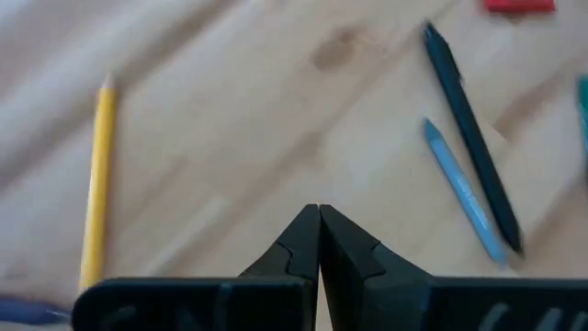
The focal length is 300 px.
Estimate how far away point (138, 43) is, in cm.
18.0
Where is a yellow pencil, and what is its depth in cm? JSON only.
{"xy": [96, 199], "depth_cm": 16.4}
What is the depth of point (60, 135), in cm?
16.9
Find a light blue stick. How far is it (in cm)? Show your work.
Pixel: (464, 195)
Endpoints: (424, 120), (503, 264)
Size in the image = √((503 - 424)² + (264 - 120)²) = 164 px
True size ≈ 9.5 cm
Distance = focal length × true size / size in the image = 300 × 9.5 / 164 = 17.4 cm
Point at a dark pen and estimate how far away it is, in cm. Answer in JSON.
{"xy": [470, 138], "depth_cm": 17.8}
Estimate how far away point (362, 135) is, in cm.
17.8
